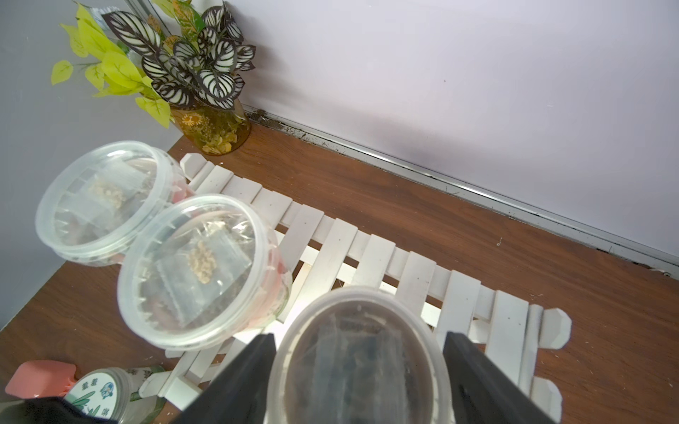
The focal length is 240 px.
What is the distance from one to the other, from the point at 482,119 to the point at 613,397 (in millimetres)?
437

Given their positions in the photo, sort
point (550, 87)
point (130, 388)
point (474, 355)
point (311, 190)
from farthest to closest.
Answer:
point (311, 190) > point (130, 388) > point (550, 87) > point (474, 355)

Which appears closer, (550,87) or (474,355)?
(474,355)

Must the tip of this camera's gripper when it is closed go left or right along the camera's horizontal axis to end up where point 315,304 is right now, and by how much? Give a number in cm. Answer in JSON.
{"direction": "left", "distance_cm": 2.0}

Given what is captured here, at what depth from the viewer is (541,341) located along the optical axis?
0.150 m

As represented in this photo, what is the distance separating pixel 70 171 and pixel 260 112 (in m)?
0.599

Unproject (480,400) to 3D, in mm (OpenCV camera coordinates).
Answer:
(38, 51, 70)

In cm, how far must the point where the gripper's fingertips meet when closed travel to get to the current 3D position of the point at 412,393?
2.2

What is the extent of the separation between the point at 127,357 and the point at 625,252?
0.915 meters

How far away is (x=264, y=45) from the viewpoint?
47.1 cm

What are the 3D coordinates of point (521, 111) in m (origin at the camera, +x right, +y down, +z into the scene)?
(0.243, -0.137, 0.341)

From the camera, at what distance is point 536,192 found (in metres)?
0.449

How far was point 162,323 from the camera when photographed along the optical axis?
0.101m

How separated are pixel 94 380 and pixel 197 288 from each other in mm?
408

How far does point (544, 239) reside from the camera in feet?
1.501

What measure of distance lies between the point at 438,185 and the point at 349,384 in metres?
0.498

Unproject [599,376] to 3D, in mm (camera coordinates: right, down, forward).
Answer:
(380, 235, 363)

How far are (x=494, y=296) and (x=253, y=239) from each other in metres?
0.161

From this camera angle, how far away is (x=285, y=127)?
0.644 m

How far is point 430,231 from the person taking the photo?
1.584 feet

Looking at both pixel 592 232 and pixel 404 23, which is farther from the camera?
pixel 592 232

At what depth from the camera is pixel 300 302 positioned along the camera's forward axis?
17.1 centimetres

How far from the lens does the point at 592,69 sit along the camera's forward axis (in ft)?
0.871

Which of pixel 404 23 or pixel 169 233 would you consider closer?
pixel 169 233

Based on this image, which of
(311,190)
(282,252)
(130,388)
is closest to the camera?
(282,252)

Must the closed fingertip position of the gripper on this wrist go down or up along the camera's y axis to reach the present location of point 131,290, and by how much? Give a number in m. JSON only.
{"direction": "up", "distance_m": 0.019}

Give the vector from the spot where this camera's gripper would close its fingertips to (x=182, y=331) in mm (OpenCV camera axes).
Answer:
(-76, -5, 5)
